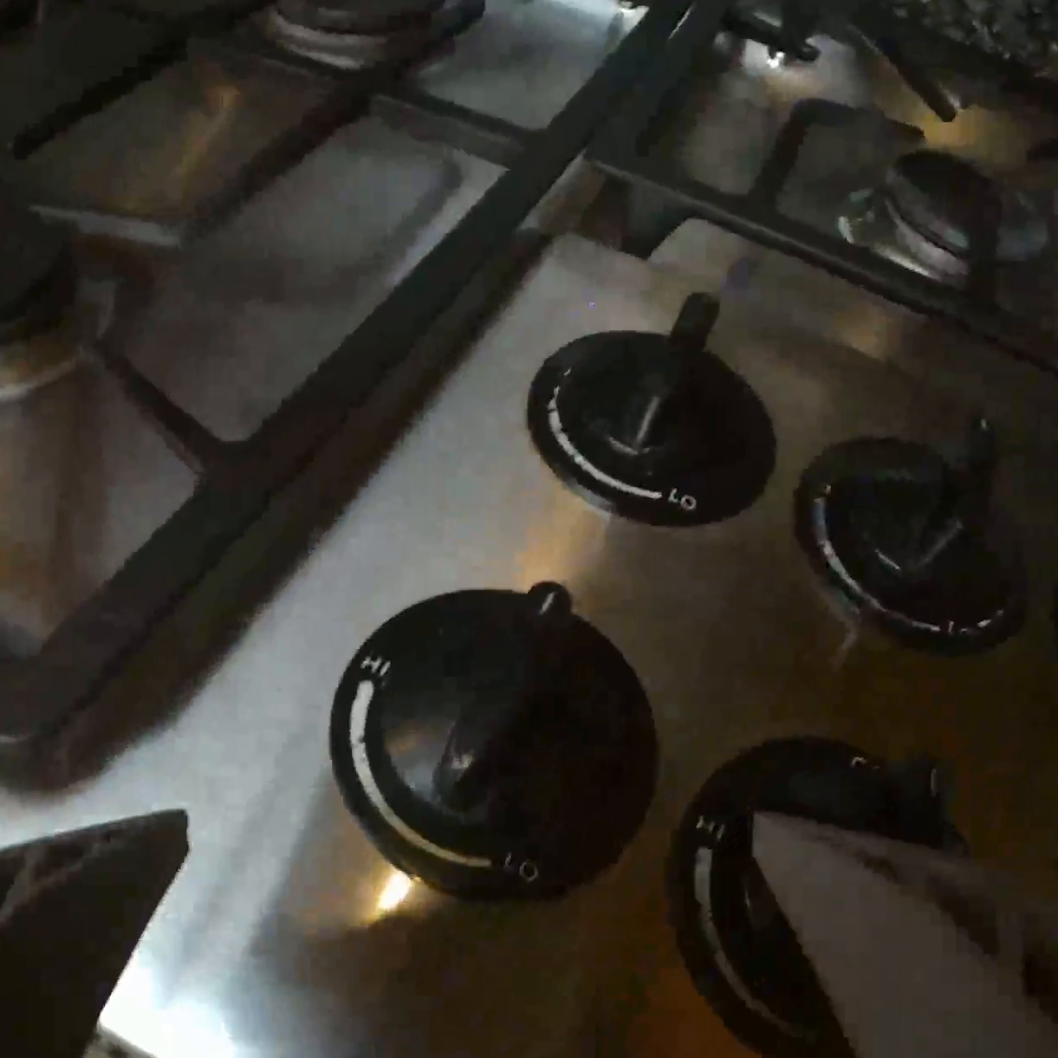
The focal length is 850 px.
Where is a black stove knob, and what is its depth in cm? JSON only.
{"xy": [488, 717], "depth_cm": 17.2}
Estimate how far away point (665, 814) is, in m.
0.171
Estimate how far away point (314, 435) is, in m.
0.187
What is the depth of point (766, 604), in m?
0.202
